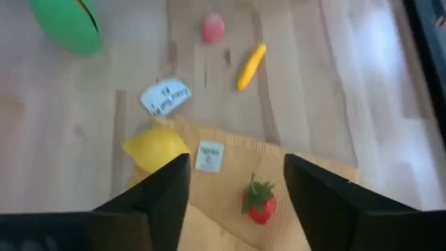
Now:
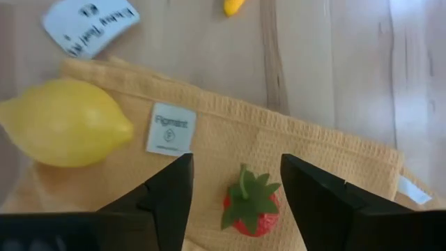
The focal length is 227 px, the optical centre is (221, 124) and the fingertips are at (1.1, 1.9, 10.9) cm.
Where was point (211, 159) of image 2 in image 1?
[233, 172]
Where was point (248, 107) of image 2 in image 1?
[254, 141]
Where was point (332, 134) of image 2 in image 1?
[310, 156]
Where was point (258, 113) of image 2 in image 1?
[261, 144]
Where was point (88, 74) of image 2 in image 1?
[165, 126]
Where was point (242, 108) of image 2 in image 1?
[251, 142]
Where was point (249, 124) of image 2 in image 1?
[256, 151]
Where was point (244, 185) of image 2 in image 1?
[254, 187]
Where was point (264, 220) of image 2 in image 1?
[267, 206]
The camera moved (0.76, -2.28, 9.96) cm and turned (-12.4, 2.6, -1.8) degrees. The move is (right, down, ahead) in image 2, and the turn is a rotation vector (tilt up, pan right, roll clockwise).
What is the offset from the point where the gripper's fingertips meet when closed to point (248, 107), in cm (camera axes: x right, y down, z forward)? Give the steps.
In image 1: (254, 141)
Lens distortion: small
Without the rotation = (254, 141) rotated by (12.4, -2.6, 1.8) degrees = (244, 93)
Parallax in y = 93 - 107 = -14 px
Pixels from centre = 93 - 124 = -31 px
Depth = (focal length × move down - pixels from centre × move ahead) / parallax = (227 × (-2.28) - (-31) × 9.96) / (-14) = (-517.56 - (-308.76)) / (-14) = -208.8 / (-14) = 14.9 cm
Right of the camera = (x - centre x) × depth / focal length = (248 - 221) × 14.9 / 227 = 1.8 cm
Down from the camera = (y - centre y) × depth / focal length = (107 - 124) × 14.9 / 227 = -1.1 cm
Offset = (right, down, depth) - fingertips = (1.8, -1.1, 14.9) - (1.1, 1.9, 10.9) = (0.7, -3.0, 4.0) cm
Between the fingers? no
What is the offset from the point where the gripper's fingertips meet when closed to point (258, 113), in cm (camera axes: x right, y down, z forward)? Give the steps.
In image 1: (261, 144)
Lens distortion: small
Without the rotation = (261, 144) rotated by (12.4, -2.6, 1.8) degrees = (251, 96)
Parallax in y = 96 - 113 = -17 px
Pixels from centre = 96 - 124 = -28 px
Depth = (focal length × move down - pixels from centre × move ahead) / parallax = (227 × (-2.28) - (-28) × 9.96) / (-17) = (-517.56 - (-278.88)) / (-17) = -238.68 / (-17) = 14.0 cm
Right of the camera = (x - centre x) × depth / focal length = (258 - 221) × 14.0 / 227 = 2.3 cm
Down from the camera = (y - centre y) × depth / focal length = (113 - 124) × 14.0 / 227 = -0.7 cm
Offset = (right, down, depth) - fingertips = (2.3, -0.7, 14.0) - (1.1, 1.9, 10.9) = (1.2, -2.6, 3.1) cm
Between the fingers? no
